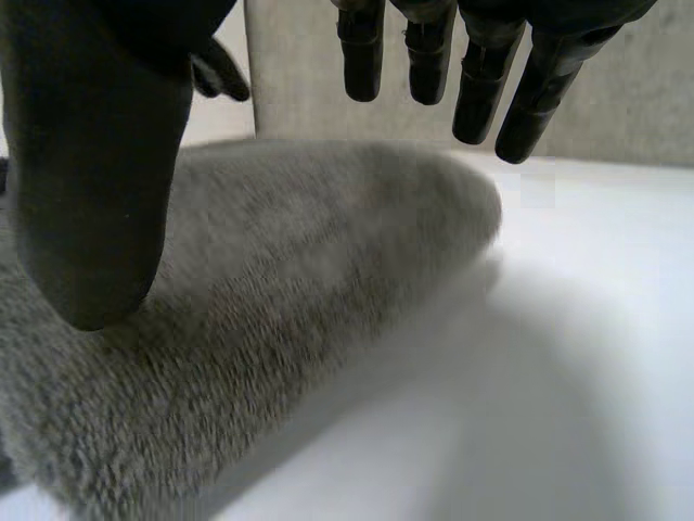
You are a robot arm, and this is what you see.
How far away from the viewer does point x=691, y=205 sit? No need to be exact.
Around 41 cm.
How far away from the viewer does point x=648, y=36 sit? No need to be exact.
Around 50 cm.
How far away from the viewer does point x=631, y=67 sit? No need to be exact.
Around 52 cm.
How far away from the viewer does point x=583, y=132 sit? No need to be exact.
Around 58 cm.
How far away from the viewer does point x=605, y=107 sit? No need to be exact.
Around 55 cm.
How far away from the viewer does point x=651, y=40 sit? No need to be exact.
Around 50 cm.
